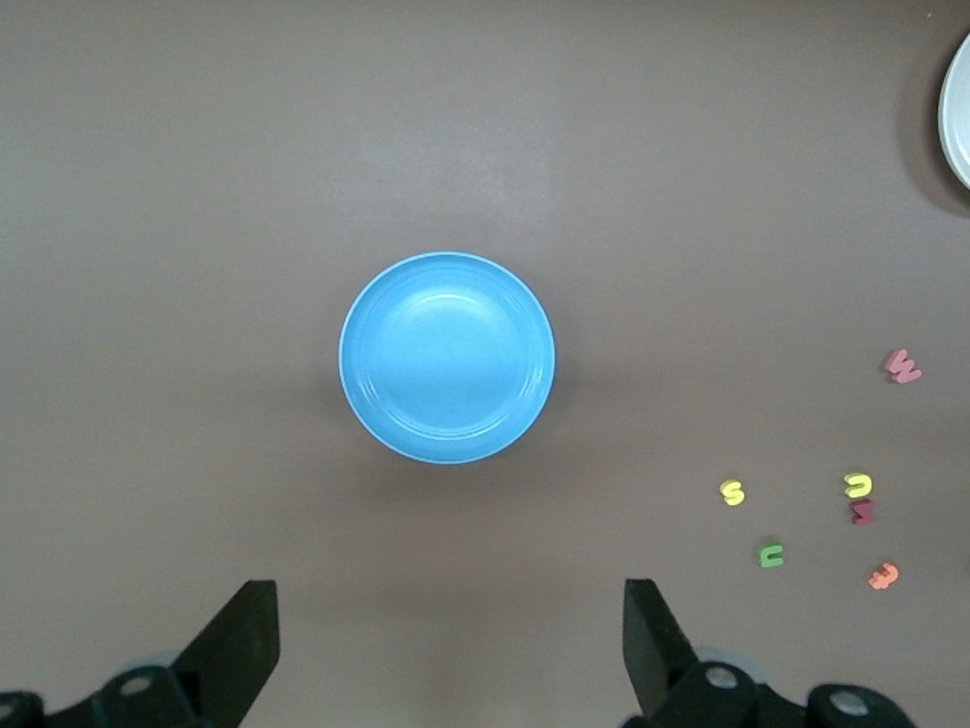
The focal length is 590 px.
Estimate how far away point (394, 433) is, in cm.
56.0
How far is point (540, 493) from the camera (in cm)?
59.4
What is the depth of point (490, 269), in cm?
53.5
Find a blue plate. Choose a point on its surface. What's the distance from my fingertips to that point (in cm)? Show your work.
Where the fingertips would meet: at (452, 592), depth ≈ 16.4 cm
Blue plate: at (446, 340), depth ≈ 55.7 cm
Forward = object depth − fingertip depth = 55.7 − 16.4 = 39.3 cm
Right of the fingertips ≈ -3.1 cm
Down from the fingertips ≈ -9.1 cm
Total distance = √(forward² + right² + down²) = √(39.3² + (-3.1)² + (-9.1)²) = 40.5 cm
